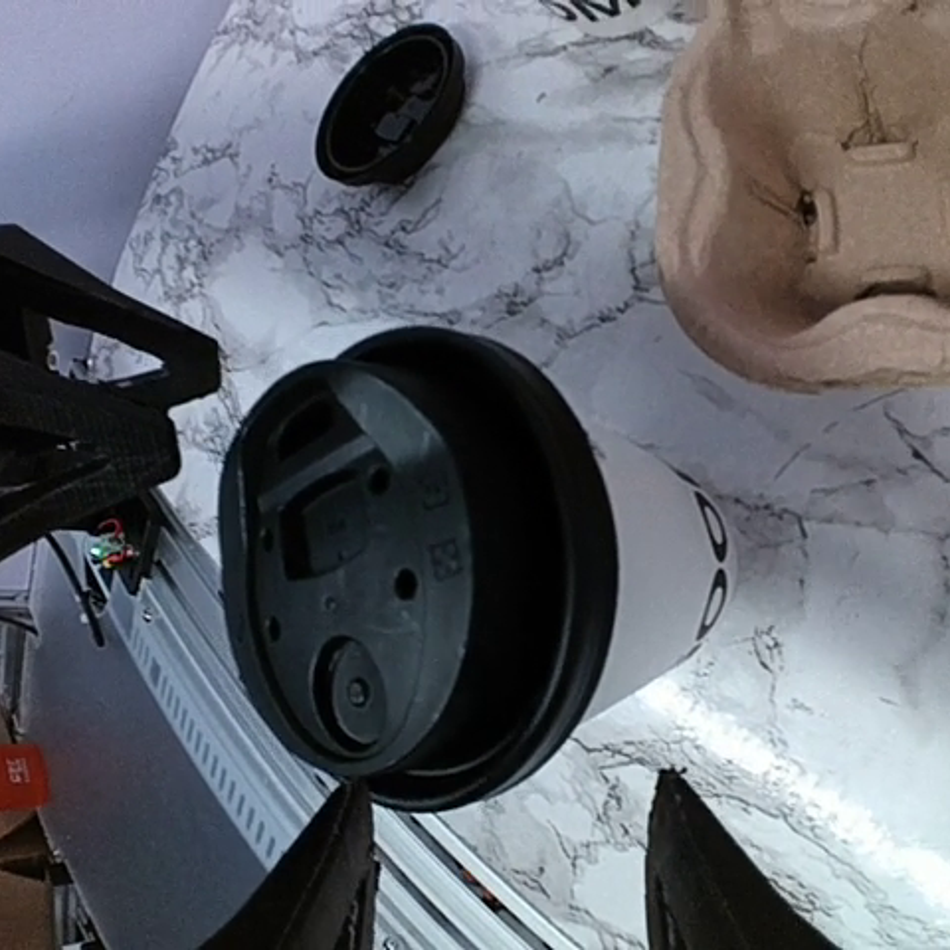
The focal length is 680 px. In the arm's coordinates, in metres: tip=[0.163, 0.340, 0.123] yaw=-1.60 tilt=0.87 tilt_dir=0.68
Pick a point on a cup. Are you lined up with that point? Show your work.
Cup: at (464, 569)
Where the gripper would land, going straight down: (744, 699)
Gap right in the picture ≈ 0.001 m
Gap up in the picture ≈ 0.038 m
Picture right, in the arm's axes = (cos(yaw), sin(yaw)) = (cos(-1.60), sin(-1.60)) = (-0.029, -1.000)
Picture up, in the arm's axes = (-sin(yaw), cos(yaw)) = (1.000, -0.029)
Move = gap right × picture right + gap up × picture up = 0.001 × (-0.029, -1.000) + 0.038 × (1.000, -0.029) = (0.038, -0.002) m
Target = tip + move = (0.163, 0.340) + (0.038, -0.002) = (0.201, 0.338) m
Length of the move = √(0.038² + (-0.002)²) = 0.038 m
Lined up (within 0.02 m)? 0.038 ≥ 0.02, so no
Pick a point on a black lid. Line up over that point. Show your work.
Black lid: at (392, 109)
Where the gripper would land, going straight down: (744, 699)
Gap right in the picture ≈ -0.146 m
Gap up in the picture ≈ 0.264 m
Picture right, in the arm's axes = (cos(yaw), sin(yaw)) = (cos(-1.60), sin(-1.60)) = (-0.029, -1.000)
Picture up, in the arm's axes = (-sin(yaw), cos(yaw)) = (1.000, -0.029)
Move = gap right × picture right + gap up × picture up = -0.146 × (-0.029, -1.000) + 0.264 × (1.000, -0.029) = (0.268, 0.138) m
Target = tip + move = (0.163, 0.340) + (0.268, 0.138) = (0.431, 0.478) m
Length of the move = √(0.268² + 0.138²) = 0.301 m
Lined up already (within 0.02 m)? 0.301 ≥ 0.02, so no
